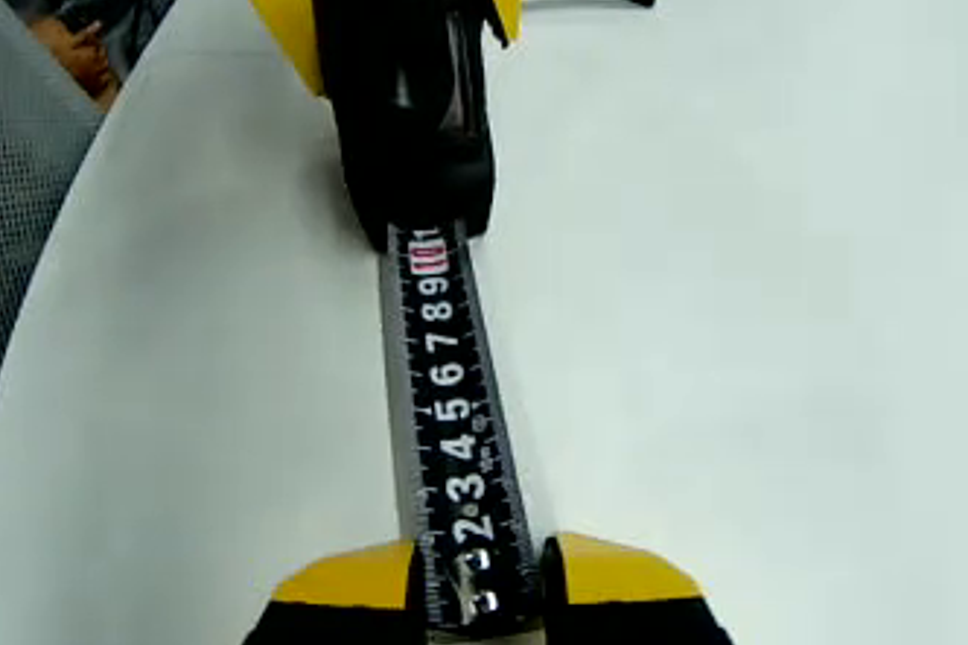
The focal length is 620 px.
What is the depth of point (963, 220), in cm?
19.1
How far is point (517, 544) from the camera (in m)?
0.115
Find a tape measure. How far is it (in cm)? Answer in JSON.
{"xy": [476, 544], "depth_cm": 11.5}
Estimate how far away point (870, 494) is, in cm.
12.7
